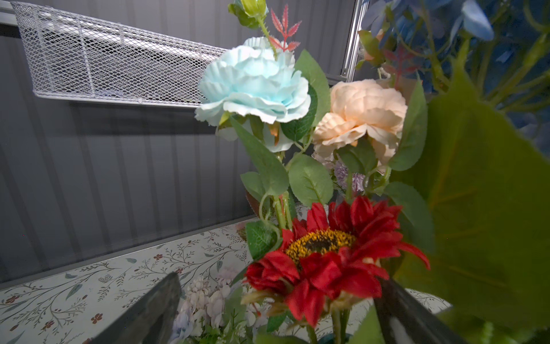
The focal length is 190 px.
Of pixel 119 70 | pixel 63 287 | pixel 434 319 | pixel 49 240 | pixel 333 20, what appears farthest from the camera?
pixel 333 20

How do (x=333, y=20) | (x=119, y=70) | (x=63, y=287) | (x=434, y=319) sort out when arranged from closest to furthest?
1. (x=434, y=319)
2. (x=119, y=70)
3. (x=63, y=287)
4. (x=333, y=20)

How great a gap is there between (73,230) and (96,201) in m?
0.08

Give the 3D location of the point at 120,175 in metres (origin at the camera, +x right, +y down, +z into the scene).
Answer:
(-0.368, 0.006, 0.458)

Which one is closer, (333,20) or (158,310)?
(158,310)

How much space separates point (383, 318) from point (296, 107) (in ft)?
0.35

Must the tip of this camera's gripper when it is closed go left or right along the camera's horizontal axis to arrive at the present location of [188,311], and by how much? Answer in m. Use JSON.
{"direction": "left", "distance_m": 0.128}

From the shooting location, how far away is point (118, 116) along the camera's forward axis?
0.42m

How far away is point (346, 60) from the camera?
27.50 inches

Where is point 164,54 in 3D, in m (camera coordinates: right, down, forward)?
(-0.221, -0.221, 0.385)

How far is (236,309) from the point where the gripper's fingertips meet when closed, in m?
0.24

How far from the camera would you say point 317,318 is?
7.3 cm

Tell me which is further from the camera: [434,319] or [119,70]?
[119,70]

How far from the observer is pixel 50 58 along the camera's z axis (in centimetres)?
28.6

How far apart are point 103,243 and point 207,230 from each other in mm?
250

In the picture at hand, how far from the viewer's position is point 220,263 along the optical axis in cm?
48.4

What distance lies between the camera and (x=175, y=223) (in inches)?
22.55

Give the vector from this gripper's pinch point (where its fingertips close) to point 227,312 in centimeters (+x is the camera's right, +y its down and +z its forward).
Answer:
(-7.2, 14.5, 19.5)

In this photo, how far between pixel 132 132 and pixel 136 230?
0.818 feet

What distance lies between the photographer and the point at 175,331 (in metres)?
0.29

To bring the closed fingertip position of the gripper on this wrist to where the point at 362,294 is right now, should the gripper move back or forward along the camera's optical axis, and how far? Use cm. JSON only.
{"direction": "back", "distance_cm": 2.1}

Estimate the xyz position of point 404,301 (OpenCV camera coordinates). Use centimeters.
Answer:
(4.9, 4.5, 7.2)

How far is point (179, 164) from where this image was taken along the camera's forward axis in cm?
52.0

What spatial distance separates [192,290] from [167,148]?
0.33 meters

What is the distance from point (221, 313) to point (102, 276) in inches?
12.93

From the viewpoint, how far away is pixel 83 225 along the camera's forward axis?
0.45 meters

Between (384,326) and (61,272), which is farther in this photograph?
(61,272)
